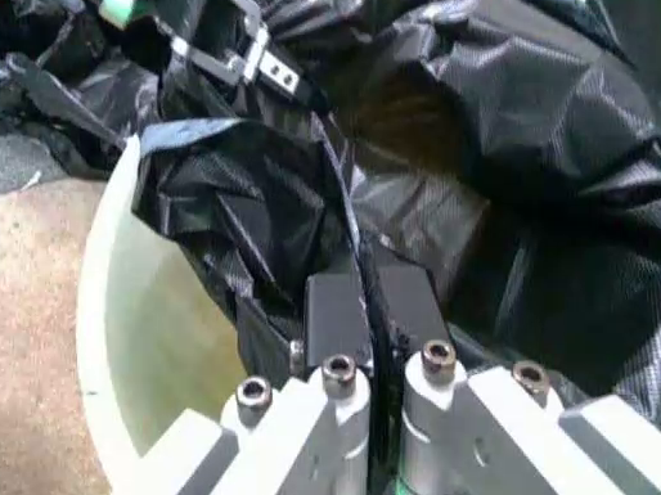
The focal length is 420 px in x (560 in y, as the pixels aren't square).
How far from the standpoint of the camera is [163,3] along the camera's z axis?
20.4 cm

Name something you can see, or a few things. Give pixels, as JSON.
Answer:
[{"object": "bin", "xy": [144, 340]}, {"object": "garbage bag", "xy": [509, 135]}]

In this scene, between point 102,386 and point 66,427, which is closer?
point 102,386

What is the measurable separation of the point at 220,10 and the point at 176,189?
102 mm

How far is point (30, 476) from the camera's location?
0.440 meters

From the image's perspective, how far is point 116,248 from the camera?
18.5 centimetres

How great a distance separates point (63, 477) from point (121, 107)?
398mm

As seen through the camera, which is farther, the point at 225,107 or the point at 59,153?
the point at 59,153

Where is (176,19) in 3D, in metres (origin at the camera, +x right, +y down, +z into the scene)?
(-0.077, -0.085, 0.207)

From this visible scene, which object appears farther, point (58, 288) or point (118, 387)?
point (58, 288)

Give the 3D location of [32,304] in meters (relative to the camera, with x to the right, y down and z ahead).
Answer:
(-0.403, 0.057, 0.546)

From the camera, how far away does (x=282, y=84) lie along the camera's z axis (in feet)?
0.815

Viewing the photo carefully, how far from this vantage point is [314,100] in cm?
26.1

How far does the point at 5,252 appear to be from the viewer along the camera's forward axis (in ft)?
1.902

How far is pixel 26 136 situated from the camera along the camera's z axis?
69.6 cm

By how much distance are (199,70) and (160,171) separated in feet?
0.323

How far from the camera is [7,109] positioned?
24.87 inches

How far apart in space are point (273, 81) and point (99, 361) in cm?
14.9
